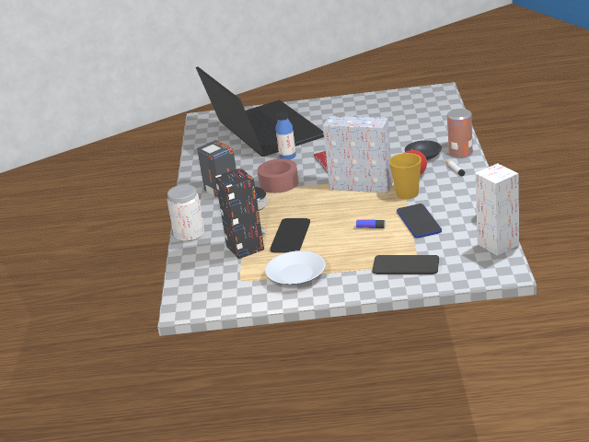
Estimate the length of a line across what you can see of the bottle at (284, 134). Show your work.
Physical size ≈ 14.0 cm
Endpoints: (282, 111), (288, 159)
Size in the image = √((288 - 282)² + (159 - 111)²) = 48 px
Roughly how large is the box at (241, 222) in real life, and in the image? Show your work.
Physical size ≈ 21.2 cm
Endpoints: (233, 171), (247, 255)
Size in the image = √((247 - 233)² + (255 - 171)²) = 85 px
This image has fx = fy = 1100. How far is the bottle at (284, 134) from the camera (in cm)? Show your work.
Depth = focal length · physical size / size in the image = 1100 · 14.0 / 48 = 320.8 cm
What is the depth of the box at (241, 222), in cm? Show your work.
Depth = focal length · physical size / size in the image = 1100 · 21.2 / 85 = 274.4 cm
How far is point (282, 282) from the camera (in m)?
2.547
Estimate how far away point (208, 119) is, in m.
3.426
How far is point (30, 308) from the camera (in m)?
4.126
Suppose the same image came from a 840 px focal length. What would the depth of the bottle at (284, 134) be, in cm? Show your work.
Depth = focal length · physical size / size in the image = 840 · 14.0 / 48 = 245.0 cm
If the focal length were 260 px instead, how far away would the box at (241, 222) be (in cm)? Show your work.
Depth = focal length · physical size / size in the image = 260 · 21.2 / 85 = 64.8 cm
